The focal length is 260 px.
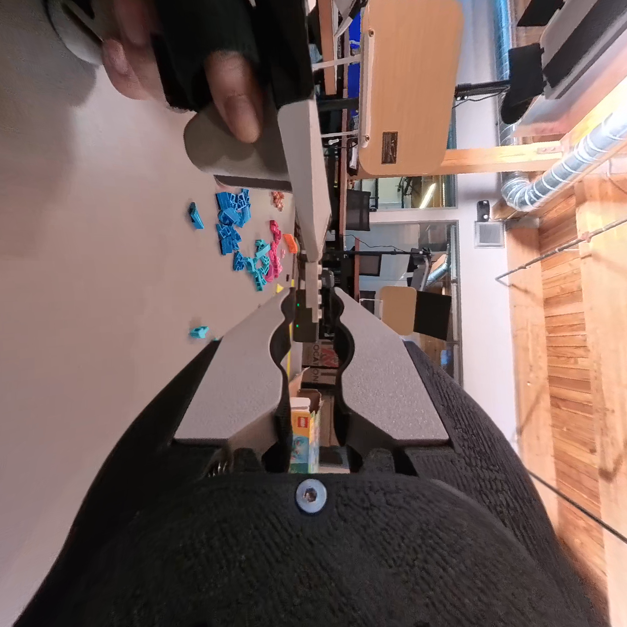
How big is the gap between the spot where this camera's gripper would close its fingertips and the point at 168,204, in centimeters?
13.3

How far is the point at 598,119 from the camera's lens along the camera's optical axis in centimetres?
225.9

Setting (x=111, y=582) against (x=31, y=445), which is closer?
(x=111, y=582)

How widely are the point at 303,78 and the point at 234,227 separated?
23.1 cm

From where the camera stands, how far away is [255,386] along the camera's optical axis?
0.078 meters

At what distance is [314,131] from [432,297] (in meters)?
1.709

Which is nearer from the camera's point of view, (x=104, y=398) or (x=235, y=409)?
(x=235, y=409)

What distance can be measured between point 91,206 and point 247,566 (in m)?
0.172

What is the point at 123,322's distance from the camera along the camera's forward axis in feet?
0.519

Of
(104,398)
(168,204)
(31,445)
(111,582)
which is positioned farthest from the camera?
(168,204)

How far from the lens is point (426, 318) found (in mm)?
1699

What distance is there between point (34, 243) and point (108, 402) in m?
0.089

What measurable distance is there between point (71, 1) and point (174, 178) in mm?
98

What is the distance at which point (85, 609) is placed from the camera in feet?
0.125

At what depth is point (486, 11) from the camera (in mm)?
4278

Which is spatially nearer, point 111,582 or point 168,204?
point 111,582

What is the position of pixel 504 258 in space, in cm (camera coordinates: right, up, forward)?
(276.1, 79.5, 379.9)

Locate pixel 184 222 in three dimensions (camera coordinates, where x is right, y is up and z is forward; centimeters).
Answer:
(-10.5, 7.5, 21.5)

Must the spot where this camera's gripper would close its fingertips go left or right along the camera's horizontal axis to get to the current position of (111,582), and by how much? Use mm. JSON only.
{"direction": "left", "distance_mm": 31}

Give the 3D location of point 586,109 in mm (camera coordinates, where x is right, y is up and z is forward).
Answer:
(2464, 1835, 2370)

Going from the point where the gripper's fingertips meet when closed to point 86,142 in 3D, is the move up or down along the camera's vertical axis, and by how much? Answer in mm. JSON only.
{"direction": "up", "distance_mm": 73}

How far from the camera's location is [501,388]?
3.619 m

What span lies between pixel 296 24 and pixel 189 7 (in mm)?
35

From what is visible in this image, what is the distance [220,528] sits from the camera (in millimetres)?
46

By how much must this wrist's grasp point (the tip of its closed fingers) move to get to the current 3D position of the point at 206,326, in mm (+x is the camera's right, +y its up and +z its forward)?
(-96, -25, 84)

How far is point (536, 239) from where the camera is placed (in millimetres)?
3715

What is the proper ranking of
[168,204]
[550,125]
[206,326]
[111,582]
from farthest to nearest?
[550,125] → [206,326] → [168,204] → [111,582]
